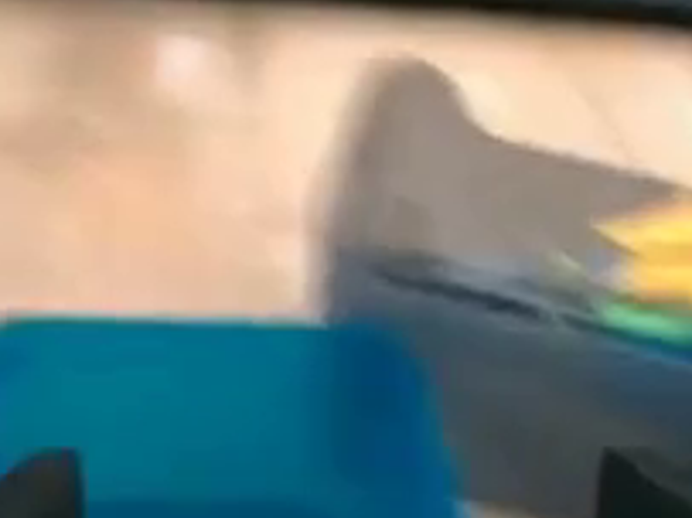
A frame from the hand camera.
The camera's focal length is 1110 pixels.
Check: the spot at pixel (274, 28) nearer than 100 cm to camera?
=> Yes
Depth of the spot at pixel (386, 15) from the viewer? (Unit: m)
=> About 0.624 m.
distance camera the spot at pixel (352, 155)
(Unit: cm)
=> Roughly 36.5 cm.
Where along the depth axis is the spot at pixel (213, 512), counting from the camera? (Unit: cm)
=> It's 33.7 cm away.
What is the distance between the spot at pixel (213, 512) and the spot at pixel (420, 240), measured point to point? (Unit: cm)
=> Close to 15.2 cm.
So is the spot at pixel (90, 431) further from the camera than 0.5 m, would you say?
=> No
